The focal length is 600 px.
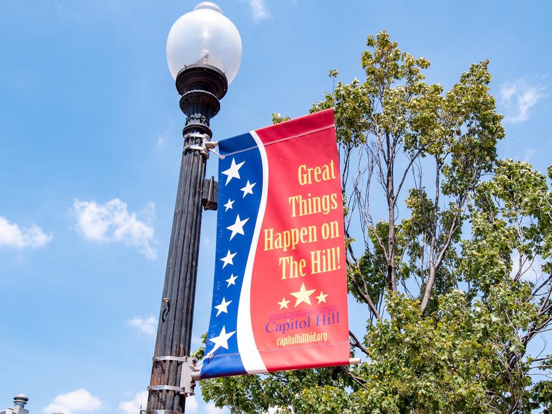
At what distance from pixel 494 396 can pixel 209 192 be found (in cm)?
930

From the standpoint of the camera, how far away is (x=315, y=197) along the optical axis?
4.49 m

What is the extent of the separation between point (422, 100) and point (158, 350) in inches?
587

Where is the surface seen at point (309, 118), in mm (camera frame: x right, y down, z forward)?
(265, -690, 4704)

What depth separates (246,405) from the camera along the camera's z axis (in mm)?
14640

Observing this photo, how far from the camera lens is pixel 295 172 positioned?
461 centimetres

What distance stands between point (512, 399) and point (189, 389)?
1015 cm

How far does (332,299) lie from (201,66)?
213cm

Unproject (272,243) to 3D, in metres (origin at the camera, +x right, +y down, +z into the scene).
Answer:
(-0.02, 0.27, 4.43)

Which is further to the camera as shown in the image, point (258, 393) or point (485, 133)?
point (485, 133)

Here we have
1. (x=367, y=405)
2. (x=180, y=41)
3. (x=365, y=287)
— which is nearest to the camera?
(x=180, y=41)

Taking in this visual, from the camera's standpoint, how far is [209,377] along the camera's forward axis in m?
4.12

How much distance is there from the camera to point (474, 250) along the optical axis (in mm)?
14439

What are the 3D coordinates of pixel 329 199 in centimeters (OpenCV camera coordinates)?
(40, -5, 445)

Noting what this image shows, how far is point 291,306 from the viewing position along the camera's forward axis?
4208 millimetres

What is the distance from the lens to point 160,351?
153 inches

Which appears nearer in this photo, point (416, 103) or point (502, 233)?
point (502, 233)

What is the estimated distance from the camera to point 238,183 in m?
4.68

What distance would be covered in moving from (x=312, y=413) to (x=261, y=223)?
9.50 m

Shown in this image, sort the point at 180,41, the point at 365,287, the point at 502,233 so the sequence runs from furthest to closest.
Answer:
1. the point at 365,287
2. the point at 502,233
3. the point at 180,41

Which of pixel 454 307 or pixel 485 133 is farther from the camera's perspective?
pixel 485 133

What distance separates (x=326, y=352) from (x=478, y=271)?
1144 centimetres

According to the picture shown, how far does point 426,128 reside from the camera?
17.4m
